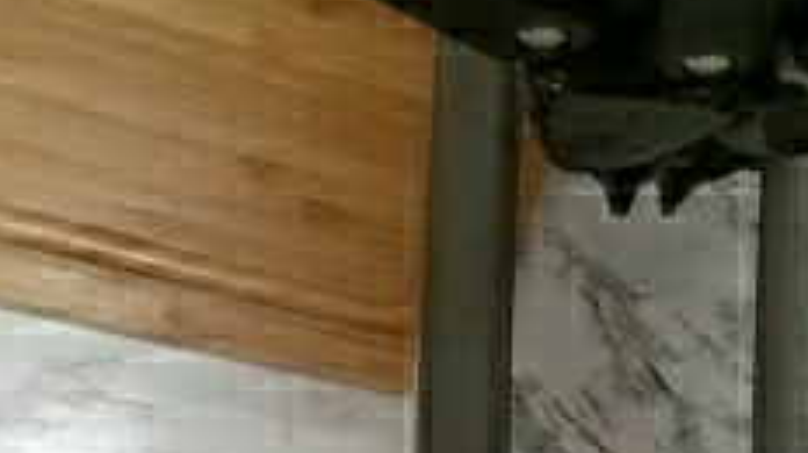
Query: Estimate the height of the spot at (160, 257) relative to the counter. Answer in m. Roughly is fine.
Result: The spot at (160, 257) is 0.02 m above the counter.
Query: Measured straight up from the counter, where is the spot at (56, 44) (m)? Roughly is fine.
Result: Relative to the counter, the height of the spot at (56, 44) is 0.02 m.
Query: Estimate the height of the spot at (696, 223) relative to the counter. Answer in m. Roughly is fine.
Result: Measured up from the counter, the spot at (696, 223) is at 0.00 m.
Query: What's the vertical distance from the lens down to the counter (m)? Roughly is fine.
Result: The camera is 0.31 m above the counter.
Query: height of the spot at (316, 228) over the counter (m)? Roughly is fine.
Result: The spot at (316, 228) is 0.02 m above the counter.
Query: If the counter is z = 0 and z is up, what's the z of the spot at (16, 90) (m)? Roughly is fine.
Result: Measured up from the counter, the spot at (16, 90) is at 0.02 m.
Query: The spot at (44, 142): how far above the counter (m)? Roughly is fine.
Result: Relative to the counter, the height of the spot at (44, 142) is 0.02 m.
